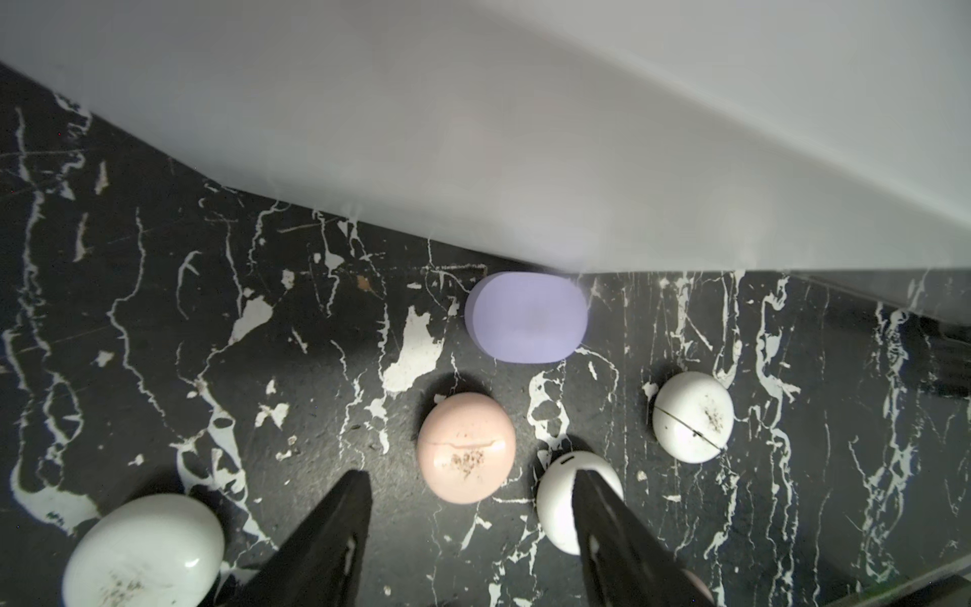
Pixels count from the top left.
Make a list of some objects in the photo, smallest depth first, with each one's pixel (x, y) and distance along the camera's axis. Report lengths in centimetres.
- white oval object: [167, 550], 13.1 cm
- purple oval case: [513, 317], 15.6 cm
- white oval object: [554, 495], 17.9 cm
- white oval object: [693, 419], 19.4 cm

